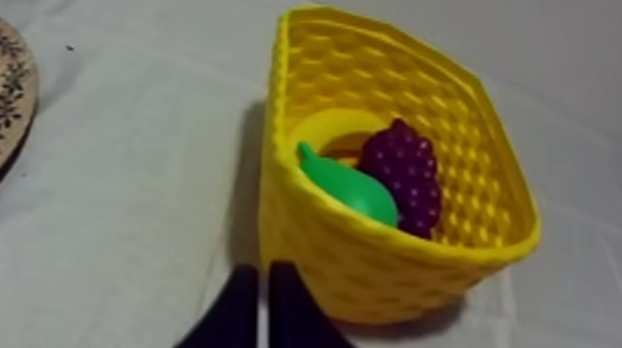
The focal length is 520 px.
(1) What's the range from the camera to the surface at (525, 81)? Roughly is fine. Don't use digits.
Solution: Six hundred eighty-two millimetres.
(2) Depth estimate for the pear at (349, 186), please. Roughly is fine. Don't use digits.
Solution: Three hundred twenty-two millimetres.
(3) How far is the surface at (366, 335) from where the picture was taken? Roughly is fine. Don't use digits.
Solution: Three hundred twenty-six millimetres.
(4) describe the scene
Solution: A yellow woven-look plastic basket sits on a white surface, holding a green toy fruit shaped like a pear and a purple bunch of toy grapes. Part of a round patterned item shows at the left edge. Dark gripper fingers are visible at the bottom.
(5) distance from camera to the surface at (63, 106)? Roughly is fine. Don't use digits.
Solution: Three hundred sixty-four millimetres.
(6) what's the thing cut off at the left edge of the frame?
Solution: It's part of a round, plate-like item with a dark floral pattern.
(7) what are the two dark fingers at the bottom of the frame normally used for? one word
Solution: Grasping
